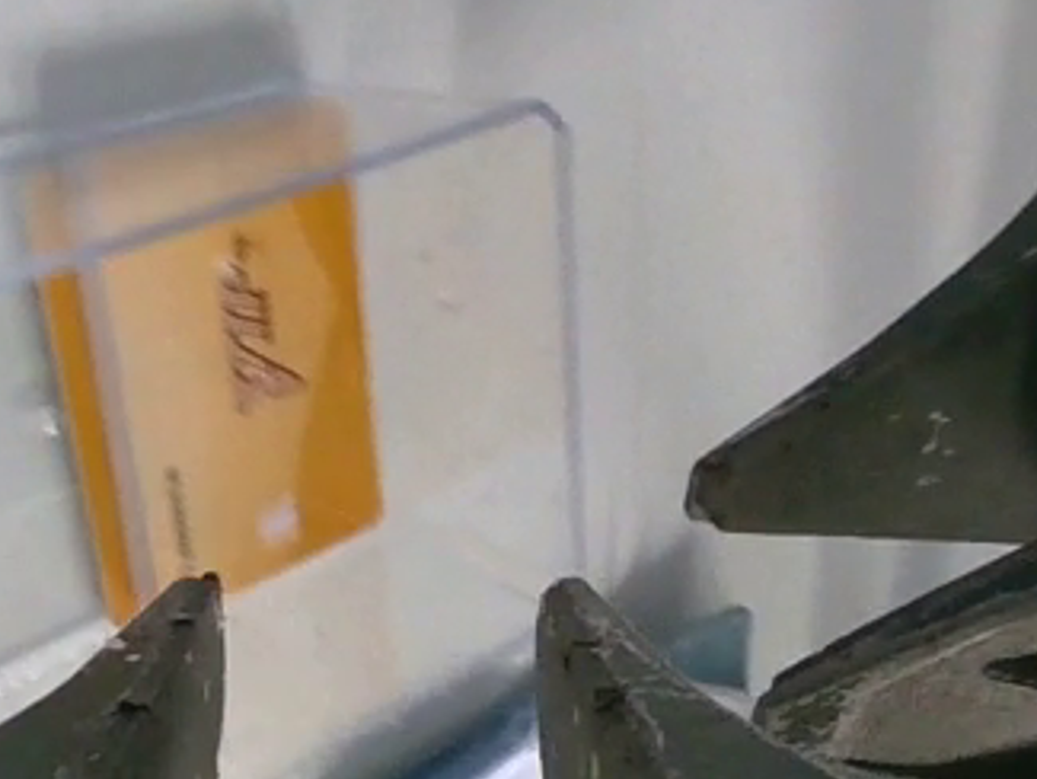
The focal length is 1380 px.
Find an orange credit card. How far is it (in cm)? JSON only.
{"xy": [199, 324], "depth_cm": 25.2}
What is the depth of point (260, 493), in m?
0.264
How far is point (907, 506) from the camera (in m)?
0.251
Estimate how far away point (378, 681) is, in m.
0.314
